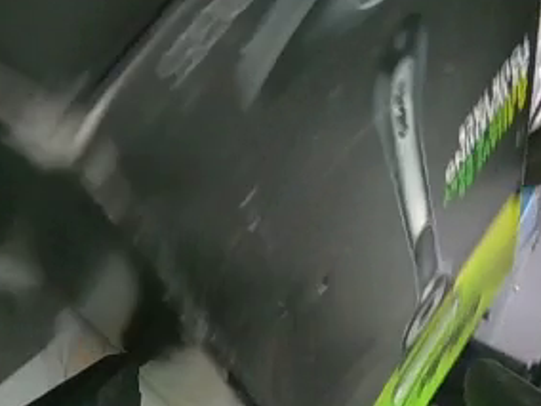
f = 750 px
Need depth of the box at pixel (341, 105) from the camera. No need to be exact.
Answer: 11 centimetres from the camera.
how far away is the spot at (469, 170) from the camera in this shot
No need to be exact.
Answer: Roughly 16 centimetres from the viewpoint.
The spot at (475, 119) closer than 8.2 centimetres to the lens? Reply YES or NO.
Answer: NO
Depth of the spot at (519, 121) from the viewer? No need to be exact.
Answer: Close to 17 centimetres.
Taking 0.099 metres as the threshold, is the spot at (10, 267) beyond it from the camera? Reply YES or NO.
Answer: YES
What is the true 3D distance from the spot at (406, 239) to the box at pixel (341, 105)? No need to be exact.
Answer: approx 5 centimetres
